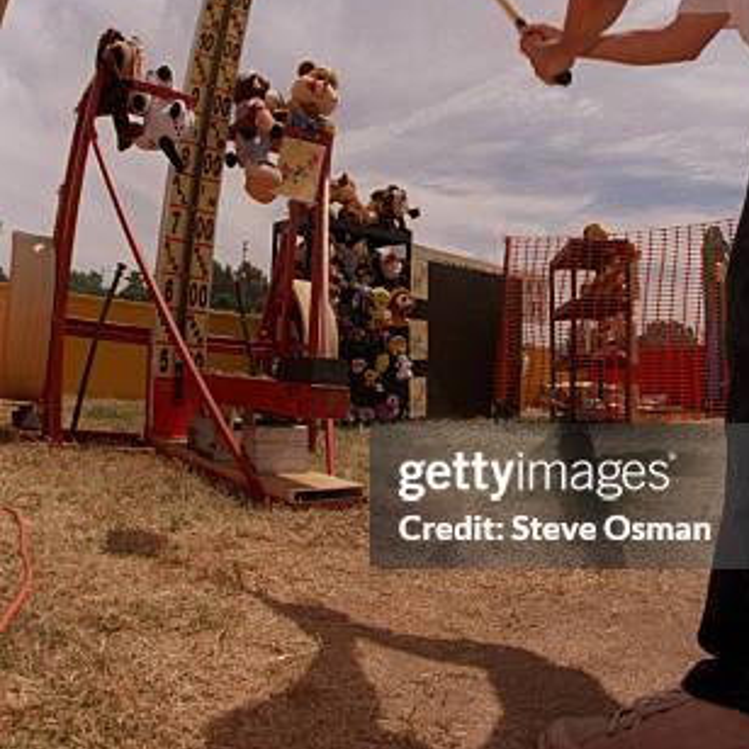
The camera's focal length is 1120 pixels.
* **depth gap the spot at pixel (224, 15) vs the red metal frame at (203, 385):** 4.1 ft
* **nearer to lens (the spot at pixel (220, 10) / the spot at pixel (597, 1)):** The spot at pixel (597, 1)
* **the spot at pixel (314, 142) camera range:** 14.4 ft
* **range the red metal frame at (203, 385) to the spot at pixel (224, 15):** 6.3 ft
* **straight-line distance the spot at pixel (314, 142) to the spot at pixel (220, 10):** 2.9 ft
